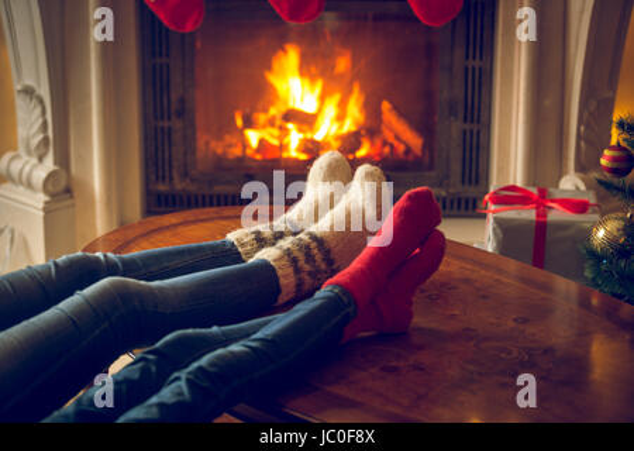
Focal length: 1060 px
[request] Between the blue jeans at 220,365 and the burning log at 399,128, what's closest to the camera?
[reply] blue jeans
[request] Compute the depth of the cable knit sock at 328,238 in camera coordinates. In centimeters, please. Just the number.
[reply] 192.2
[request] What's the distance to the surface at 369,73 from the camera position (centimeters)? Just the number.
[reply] 346.6
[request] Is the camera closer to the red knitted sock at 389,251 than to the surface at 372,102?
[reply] yes
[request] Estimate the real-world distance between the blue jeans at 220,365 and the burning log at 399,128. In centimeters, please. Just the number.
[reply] 209.2
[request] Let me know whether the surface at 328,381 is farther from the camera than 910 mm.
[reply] yes
